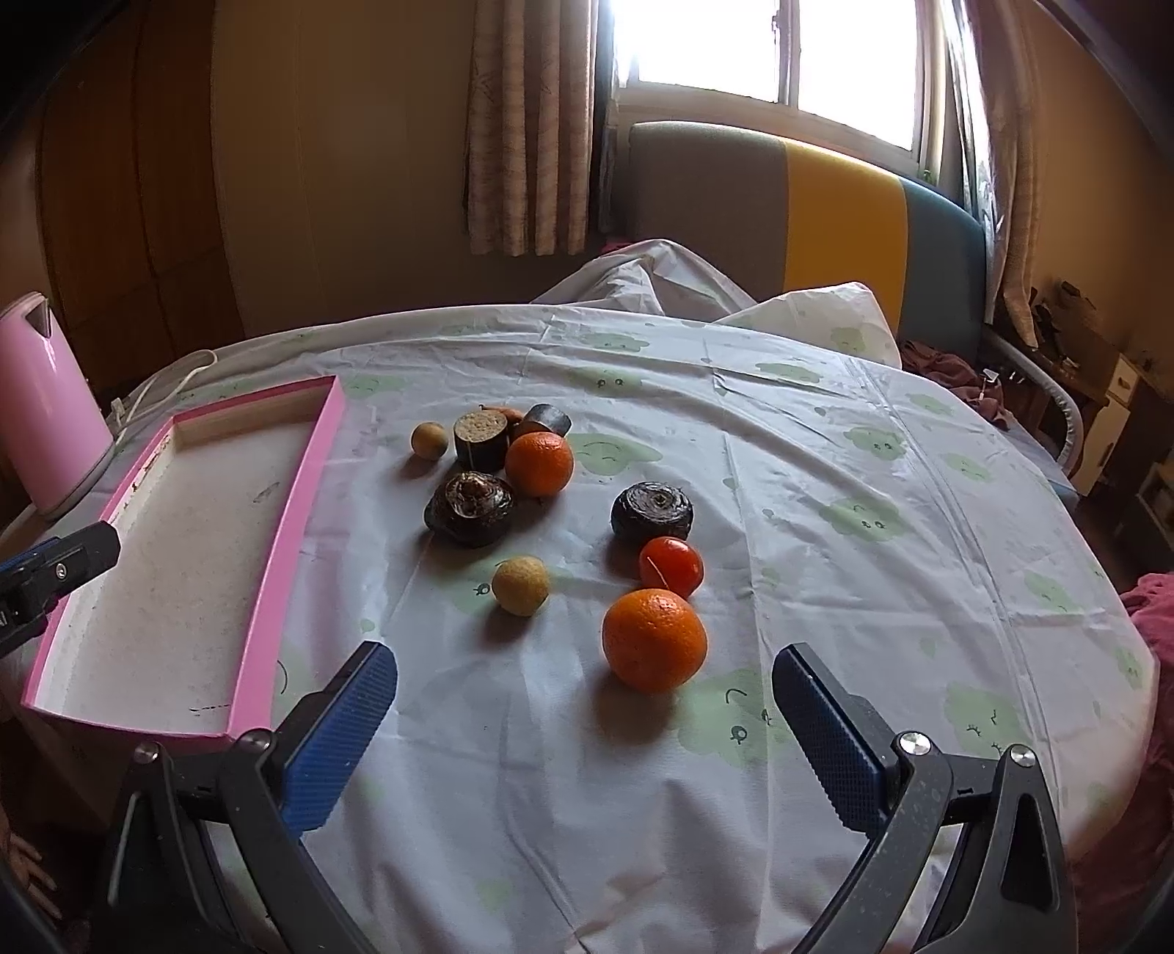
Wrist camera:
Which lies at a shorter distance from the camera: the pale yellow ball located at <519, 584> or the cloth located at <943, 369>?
pale yellow ball

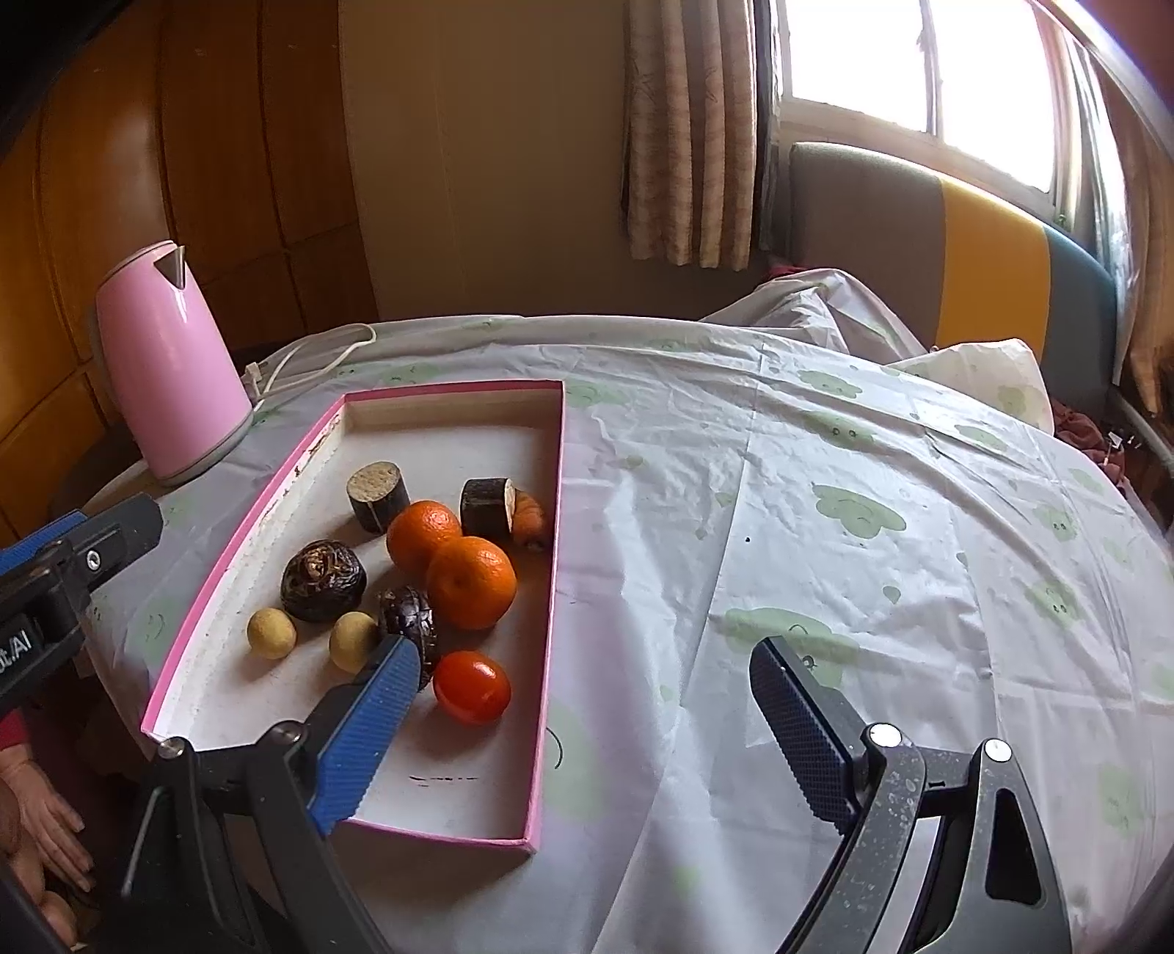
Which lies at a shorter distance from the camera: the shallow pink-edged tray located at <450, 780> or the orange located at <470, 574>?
shallow pink-edged tray

